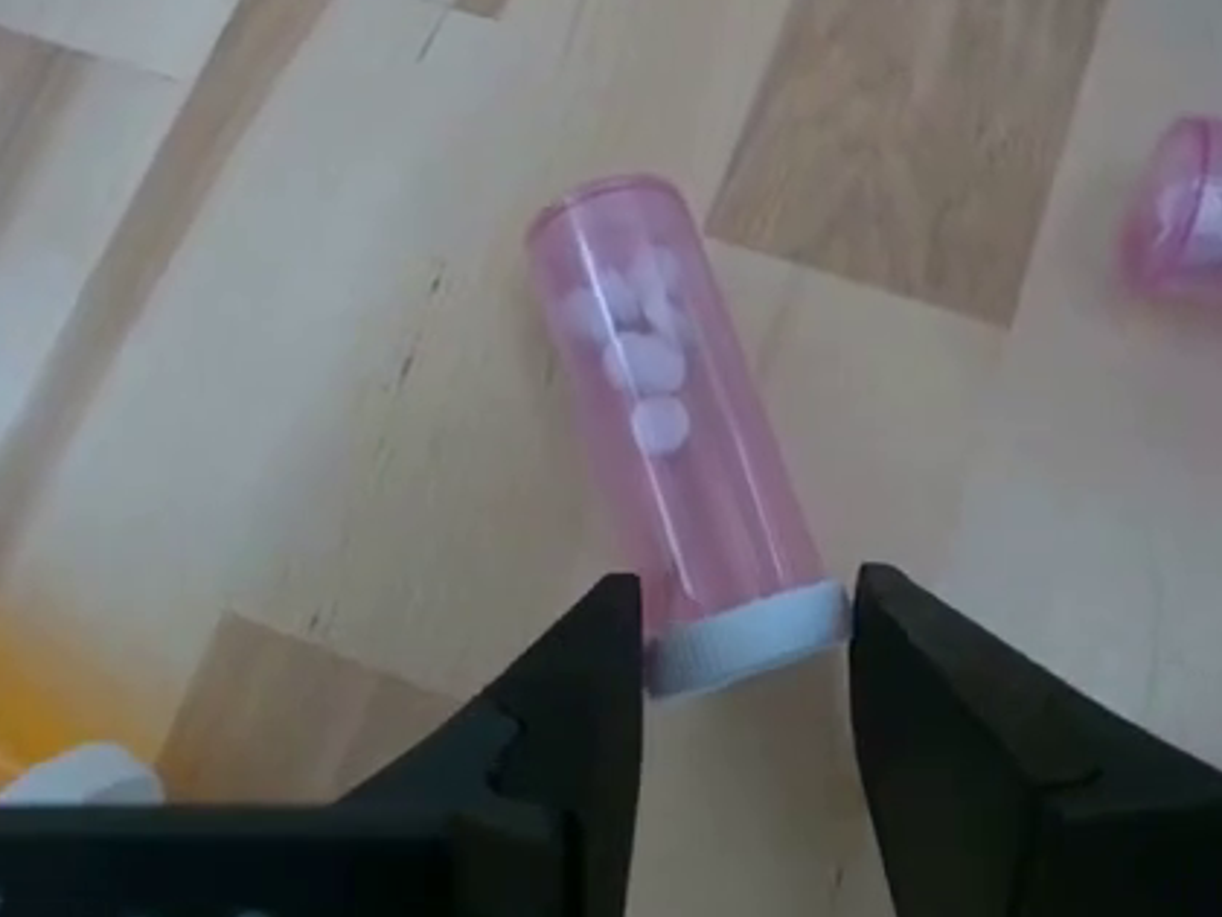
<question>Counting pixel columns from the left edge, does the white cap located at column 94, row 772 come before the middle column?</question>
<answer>yes</answer>
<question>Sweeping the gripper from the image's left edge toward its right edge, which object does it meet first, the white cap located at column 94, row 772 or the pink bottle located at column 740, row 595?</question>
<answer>the white cap</answer>
